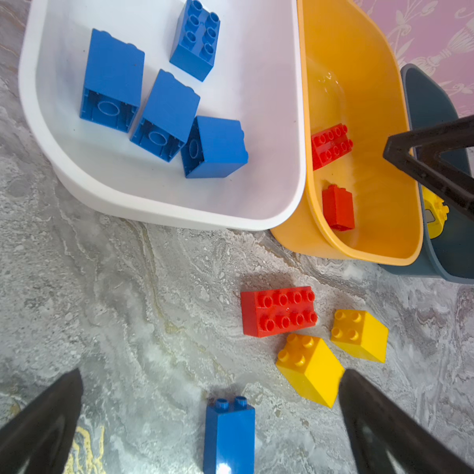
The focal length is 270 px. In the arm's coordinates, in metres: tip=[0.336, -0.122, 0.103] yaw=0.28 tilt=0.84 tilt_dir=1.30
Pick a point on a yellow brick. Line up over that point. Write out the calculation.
Yellow brick: pixel (309, 366)
Spot straight below the gripper: (135, 347)
Error right in the image ~ 0.124 m
Error up in the image ~ -0.019 m
Image right, in the arm's axes = (cos(yaw), sin(yaw)) = (cos(0.28), sin(0.28)) = (0.961, 0.276)
Image up, in the arm's axes = (-sin(yaw), cos(yaw)) = (-0.276, 0.961)
Move = error right * image right + error up * image up = 0.124 * (0.961, 0.276) + (-0.019) * (-0.276, 0.961) = (0.124, 0.016) m
Goal = tip + move = (0.336, -0.122) + (0.124, 0.016) = (0.460, -0.106) m
Distance to move = sqrt(0.124**2 + 0.016**2) = 0.125 m
Lined up to begin with (within 0.02 m)? 0.125 >= 0.02, so no
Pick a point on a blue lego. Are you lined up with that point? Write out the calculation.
Blue lego: pixel (112, 91)
Spot straight below the gripper: (135, 347)
Error right in the image ~ -0.032 m
Error up in the image ~ 0.139 m
Image right, in the arm's axes = (cos(yaw), sin(yaw)) = (cos(0.28), sin(0.28)) = (0.961, 0.276)
Image up, in the arm's axes = (-sin(yaw), cos(yaw)) = (-0.276, 0.961)
Move = error right * image right + error up * image up = -0.032 * (0.961, 0.276) + 0.139 * (-0.276, 0.961) = (-0.069, 0.125) m
Goal = tip + move = (0.336, -0.122) + (-0.069, 0.125) = (0.267, 0.003) m
Distance to move = sqrt((-0.069)**2 + 0.125**2) = 0.143 m
Lined up (within 0.02 m)? 0.143 >= 0.02, so no
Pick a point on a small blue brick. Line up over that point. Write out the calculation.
Small blue brick: pixel (196, 38)
Spot straight below the gripper: (135, 347)
Error right in the image ~ 0.027 m
Error up in the image ~ 0.212 m
Image right, in the arm's axes = (cos(yaw), sin(yaw)) = (cos(0.28), sin(0.28)) = (0.961, 0.276)
Image up, in the arm's axes = (-sin(yaw), cos(yaw)) = (-0.276, 0.961)
Move = error right * image right + error up * image up = 0.027 * (0.961, 0.276) + 0.212 * (-0.276, 0.961) = (-0.033, 0.211) m
Goal = tip + move = (0.336, -0.122) + (-0.033, 0.211) = (0.303, 0.089) m
Distance to move = sqrt((-0.033)**2 + 0.211**2) = 0.214 m
Lined up to begin with (within 0.02 m)? 0.214 >= 0.02, so no
